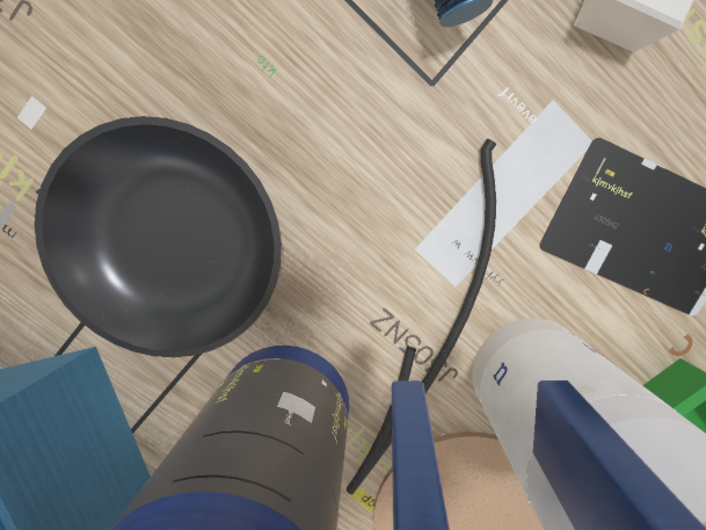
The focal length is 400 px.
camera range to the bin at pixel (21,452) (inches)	6.0
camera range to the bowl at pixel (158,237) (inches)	7.2
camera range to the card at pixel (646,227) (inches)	6.8
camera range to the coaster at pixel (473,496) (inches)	7.9
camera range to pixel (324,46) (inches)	6.5
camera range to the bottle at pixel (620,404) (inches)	4.4
